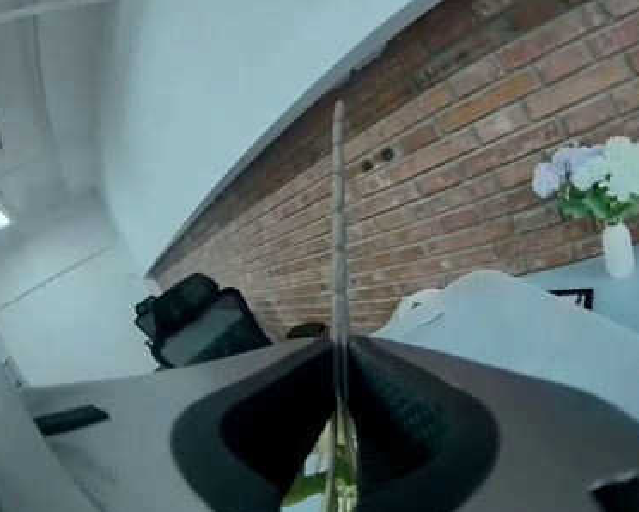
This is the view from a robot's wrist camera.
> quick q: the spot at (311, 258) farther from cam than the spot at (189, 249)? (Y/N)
N
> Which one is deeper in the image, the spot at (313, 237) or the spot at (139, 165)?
the spot at (139, 165)
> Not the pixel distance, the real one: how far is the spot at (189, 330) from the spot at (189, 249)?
approximately 97.0 cm
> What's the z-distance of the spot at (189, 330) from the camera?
approximately 119.6 cm
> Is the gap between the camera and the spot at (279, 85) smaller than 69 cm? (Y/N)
Y
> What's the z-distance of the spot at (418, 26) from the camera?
approximately 38.7 cm
